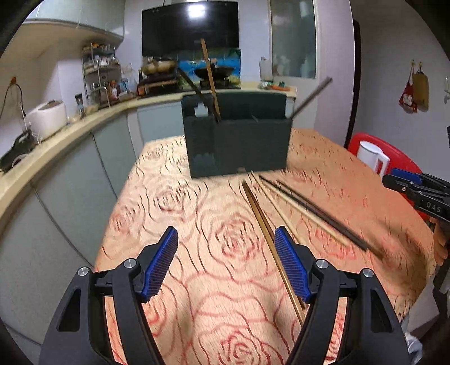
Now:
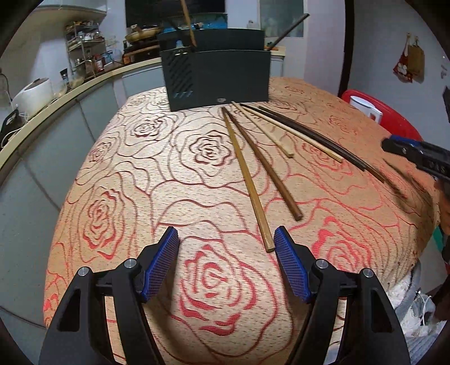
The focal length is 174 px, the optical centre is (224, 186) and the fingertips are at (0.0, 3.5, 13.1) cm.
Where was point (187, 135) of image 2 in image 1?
[212, 218]
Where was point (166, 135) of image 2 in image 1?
[192, 215]
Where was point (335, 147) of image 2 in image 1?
[343, 231]
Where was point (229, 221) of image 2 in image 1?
[253, 312]
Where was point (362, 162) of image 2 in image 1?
[365, 244]
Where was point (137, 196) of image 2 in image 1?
[175, 286]
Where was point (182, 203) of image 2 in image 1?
[215, 297]
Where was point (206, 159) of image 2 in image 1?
[233, 251]
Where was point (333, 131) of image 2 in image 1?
[344, 207]
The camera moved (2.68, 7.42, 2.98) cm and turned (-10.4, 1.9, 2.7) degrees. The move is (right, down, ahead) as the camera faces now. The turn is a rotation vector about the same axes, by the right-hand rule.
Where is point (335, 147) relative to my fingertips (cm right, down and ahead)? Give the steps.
In image 1: (343, 231)
Lens distortion: too large to triangulate
Depth ≈ 20.2 cm
Right of the camera ≈ 15.4 cm
Down from the camera ≈ -5.4 cm
Offset = (right, down, depth) − fingertips = (15.4, -5.4, 20.2) − (0.0, 3.5, 13.1) = (15.4, -8.9, 7.1) cm
Between the fingers? no
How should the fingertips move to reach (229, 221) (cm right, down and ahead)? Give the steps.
In image 1: (253, 312)
Lens distortion: too large to triangulate
Depth ≈ 13.7 cm
Right of the camera = (x − centre x) × depth ÷ focal length = (229 − 224) × 13.7 ÷ 174 = 0.4 cm
Down from the camera = (y − centre y) × depth ÷ focal length = (221 − 186) × 13.7 ÷ 174 = 2.8 cm
Offset = (right, down, depth) − fingertips = (0.4, 2.8, 13.7) − (0.0, 3.5, 13.1) = (0.4, -0.7, 0.6) cm
Between the fingers? maybe
